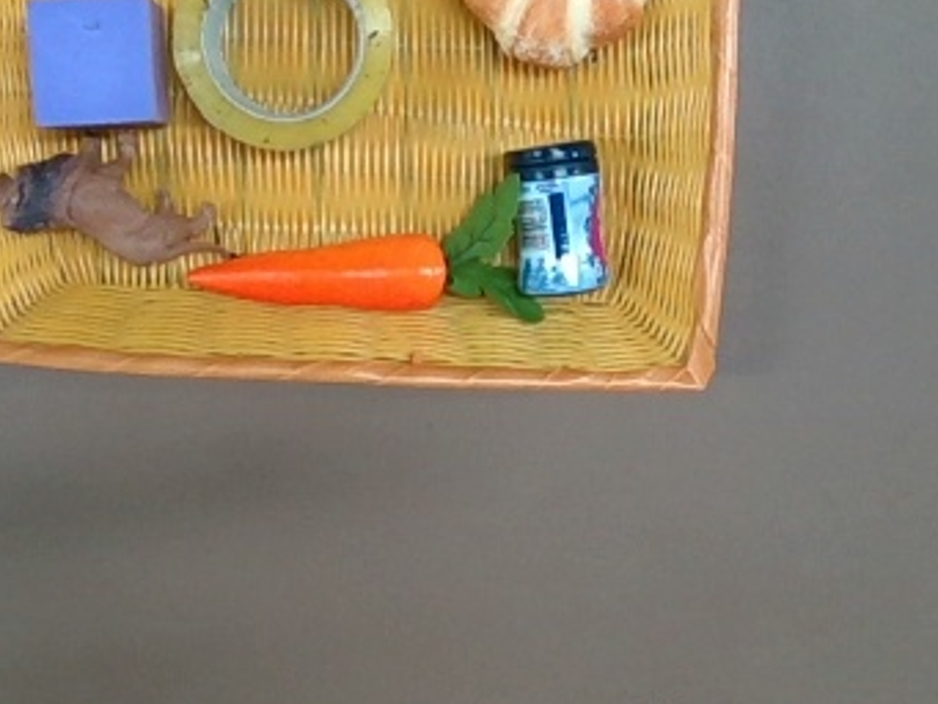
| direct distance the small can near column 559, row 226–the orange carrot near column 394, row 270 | 9.0 cm |
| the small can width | 4.3 cm |
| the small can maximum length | 7.6 cm |
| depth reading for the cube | 52.2 cm |
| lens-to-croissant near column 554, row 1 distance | 53.0 cm |
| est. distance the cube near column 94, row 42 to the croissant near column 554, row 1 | 22.8 cm |
